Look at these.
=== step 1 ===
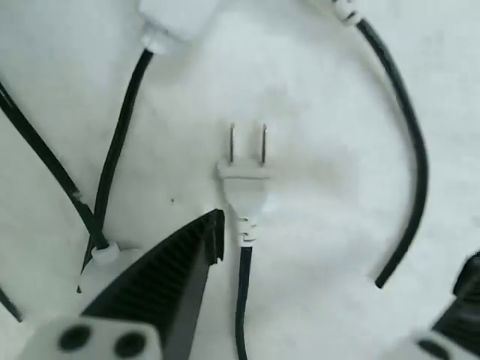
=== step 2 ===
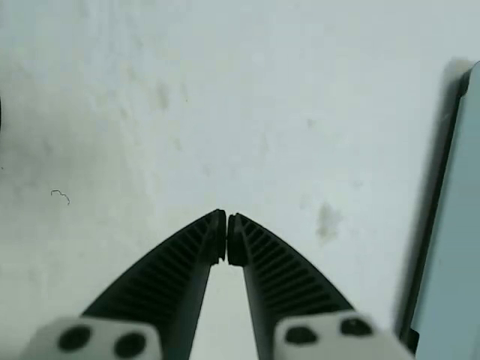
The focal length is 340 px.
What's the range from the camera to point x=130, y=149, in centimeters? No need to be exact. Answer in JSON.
{"value_cm": 23}
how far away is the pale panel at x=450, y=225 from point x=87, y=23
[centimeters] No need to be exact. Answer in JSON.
{"value_cm": 30}
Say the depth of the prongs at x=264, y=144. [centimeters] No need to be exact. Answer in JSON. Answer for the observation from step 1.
{"value_cm": 14}
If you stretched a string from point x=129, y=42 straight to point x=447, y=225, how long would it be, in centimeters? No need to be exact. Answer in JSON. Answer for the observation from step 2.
{"value_cm": 27}
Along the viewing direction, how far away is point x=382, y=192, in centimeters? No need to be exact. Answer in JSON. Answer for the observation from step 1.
{"value_cm": 15}
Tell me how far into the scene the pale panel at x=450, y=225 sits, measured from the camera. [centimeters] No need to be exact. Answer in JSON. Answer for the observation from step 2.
{"value_cm": 26}
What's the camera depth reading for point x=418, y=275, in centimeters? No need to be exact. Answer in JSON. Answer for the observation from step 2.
{"value_cm": 28}
